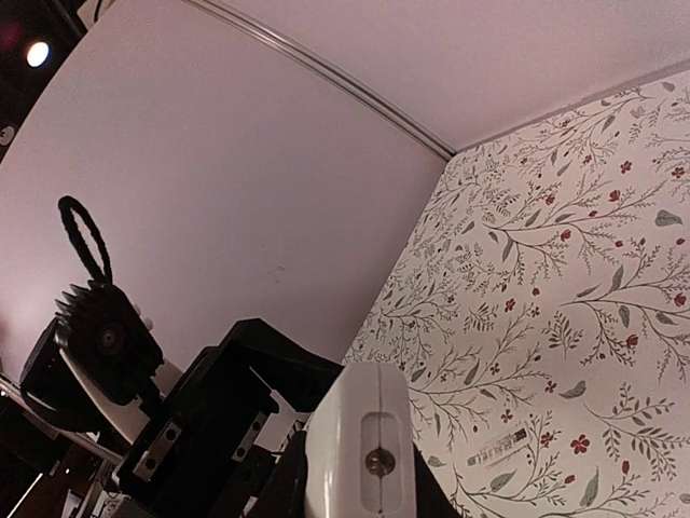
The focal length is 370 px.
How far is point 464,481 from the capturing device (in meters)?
0.311

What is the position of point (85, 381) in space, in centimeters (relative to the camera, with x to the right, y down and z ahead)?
(-10.7, 5.1, 11.9)

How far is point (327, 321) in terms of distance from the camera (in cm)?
79.8

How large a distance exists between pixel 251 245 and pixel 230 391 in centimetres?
59.7

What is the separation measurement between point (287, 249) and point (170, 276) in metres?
0.255

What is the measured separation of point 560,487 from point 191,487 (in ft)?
0.872

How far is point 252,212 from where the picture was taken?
0.754 meters

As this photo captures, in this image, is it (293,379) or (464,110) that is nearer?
(293,379)

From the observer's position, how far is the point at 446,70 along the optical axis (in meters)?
0.602

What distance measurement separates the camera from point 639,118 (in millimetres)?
320

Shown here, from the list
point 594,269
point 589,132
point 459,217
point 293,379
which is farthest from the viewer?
point 459,217

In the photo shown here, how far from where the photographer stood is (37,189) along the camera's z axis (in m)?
0.608

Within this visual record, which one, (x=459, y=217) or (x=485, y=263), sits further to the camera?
(x=459, y=217)

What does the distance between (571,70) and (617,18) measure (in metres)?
0.127

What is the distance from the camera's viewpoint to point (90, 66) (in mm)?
632

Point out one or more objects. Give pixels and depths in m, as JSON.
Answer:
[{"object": "remote", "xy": [361, 433], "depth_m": 0.062}, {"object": "small printed strip", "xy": [501, 445], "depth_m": 0.300}]

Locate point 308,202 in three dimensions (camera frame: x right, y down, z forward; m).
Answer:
(-0.082, -0.119, 0.787)

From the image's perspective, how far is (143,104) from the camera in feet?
2.226
